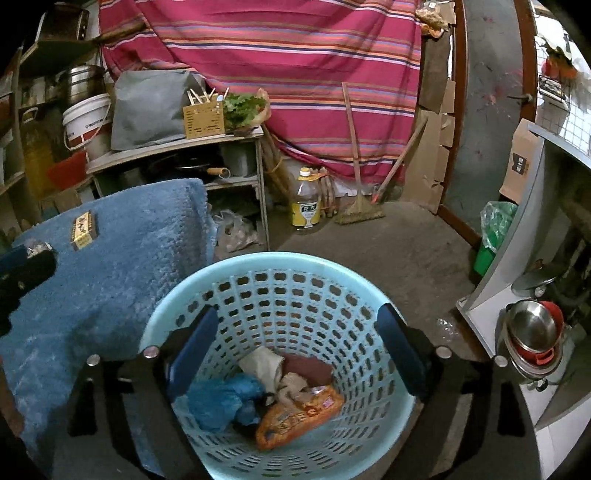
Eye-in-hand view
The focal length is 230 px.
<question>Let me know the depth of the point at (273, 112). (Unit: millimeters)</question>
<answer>1053 mm</answer>
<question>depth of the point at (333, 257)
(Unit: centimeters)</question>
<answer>104.6 cm</answer>
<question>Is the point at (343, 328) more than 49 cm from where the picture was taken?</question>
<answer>no</answer>
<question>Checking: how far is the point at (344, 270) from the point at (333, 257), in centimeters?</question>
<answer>80.7 cm</answer>
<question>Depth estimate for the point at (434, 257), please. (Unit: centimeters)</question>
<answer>102.8 cm</answer>
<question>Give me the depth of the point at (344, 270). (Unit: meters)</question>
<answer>0.249 m</answer>
